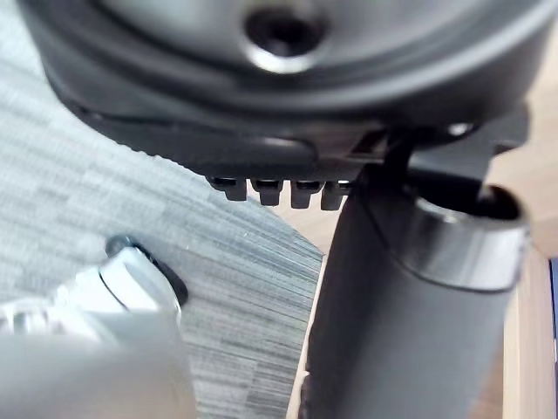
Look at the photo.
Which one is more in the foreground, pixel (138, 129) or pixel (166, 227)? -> pixel (138, 129)
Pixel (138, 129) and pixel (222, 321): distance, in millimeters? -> 606
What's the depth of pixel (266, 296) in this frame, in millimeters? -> 659
